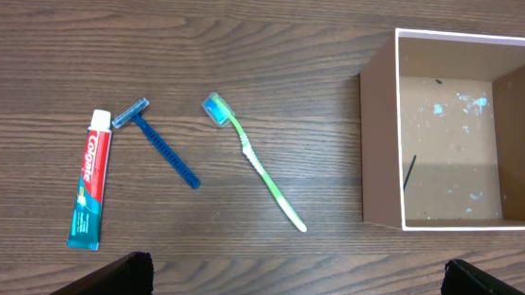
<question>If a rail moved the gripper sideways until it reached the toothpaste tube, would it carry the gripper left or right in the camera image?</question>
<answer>left</answer>
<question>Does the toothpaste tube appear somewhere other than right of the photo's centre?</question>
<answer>yes</answer>
